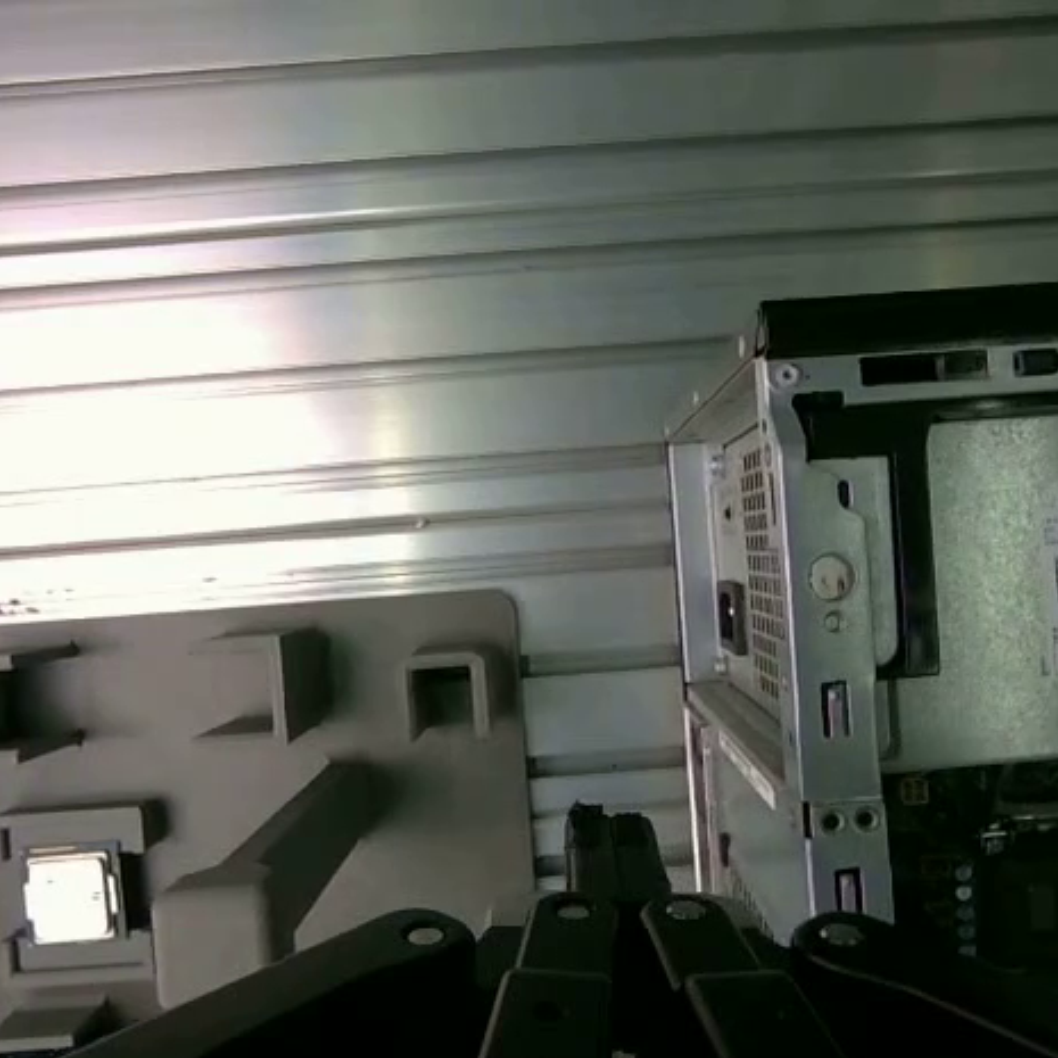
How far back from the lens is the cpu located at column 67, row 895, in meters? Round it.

0.33

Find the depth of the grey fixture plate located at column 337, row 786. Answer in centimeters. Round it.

32

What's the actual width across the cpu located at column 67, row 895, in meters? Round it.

0.03

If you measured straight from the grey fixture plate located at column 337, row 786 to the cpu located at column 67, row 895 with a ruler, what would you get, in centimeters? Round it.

12

